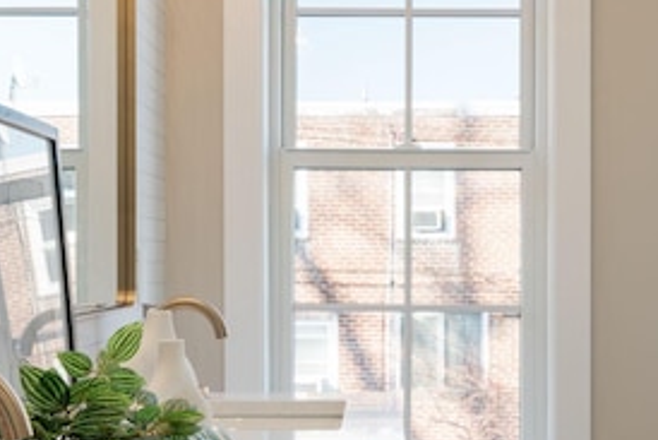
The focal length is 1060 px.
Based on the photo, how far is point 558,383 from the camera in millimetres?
2537

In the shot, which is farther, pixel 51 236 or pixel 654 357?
pixel 654 357

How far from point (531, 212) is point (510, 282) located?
0.62 feet

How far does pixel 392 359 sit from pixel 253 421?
699mm

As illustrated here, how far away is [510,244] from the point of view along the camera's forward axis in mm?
2711

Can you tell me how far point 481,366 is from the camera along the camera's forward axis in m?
2.71

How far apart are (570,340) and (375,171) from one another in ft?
2.16

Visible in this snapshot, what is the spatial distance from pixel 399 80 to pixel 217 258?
2.14ft

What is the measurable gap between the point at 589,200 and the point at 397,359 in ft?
2.09

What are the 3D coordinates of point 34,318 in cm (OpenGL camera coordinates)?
(-45, -15, -168)

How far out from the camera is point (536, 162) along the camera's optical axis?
2.69m

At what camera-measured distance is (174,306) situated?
6.62 ft

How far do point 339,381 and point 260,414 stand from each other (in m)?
0.64

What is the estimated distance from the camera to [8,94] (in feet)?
5.70

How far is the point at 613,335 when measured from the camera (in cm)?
254

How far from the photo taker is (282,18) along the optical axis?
2.77 meters

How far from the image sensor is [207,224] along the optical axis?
266cm

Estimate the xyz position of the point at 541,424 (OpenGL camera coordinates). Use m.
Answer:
(0.54, -0.52, -2.67)

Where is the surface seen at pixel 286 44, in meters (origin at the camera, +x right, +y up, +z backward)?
(-0.10, 0.45, -2.78)
